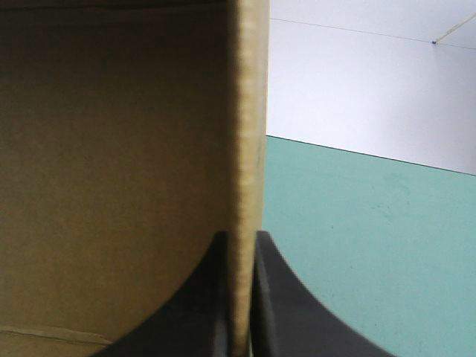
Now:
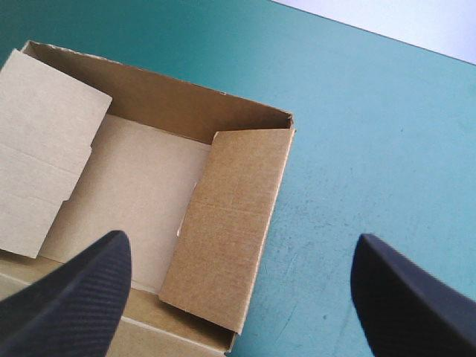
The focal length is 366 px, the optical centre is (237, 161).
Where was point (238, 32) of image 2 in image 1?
hidden
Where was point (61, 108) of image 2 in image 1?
out of view
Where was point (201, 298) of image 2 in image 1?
out of view
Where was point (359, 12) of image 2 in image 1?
[288, 124]
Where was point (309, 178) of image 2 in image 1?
hidden
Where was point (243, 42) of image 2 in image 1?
hidden
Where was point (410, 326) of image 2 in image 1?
on the gripper
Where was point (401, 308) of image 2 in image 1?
on the gripper
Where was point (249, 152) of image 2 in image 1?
hidden
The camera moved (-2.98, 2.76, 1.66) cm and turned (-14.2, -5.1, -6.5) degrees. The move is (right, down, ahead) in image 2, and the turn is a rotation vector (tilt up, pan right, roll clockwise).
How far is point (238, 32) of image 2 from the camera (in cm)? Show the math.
Match in image 1: hidden, so can't triangulate
Depth: about 52.9 cm
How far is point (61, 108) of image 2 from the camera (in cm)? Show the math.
Match in image 1: out of view, so can't triangulate
Depth: about 37.3 cm
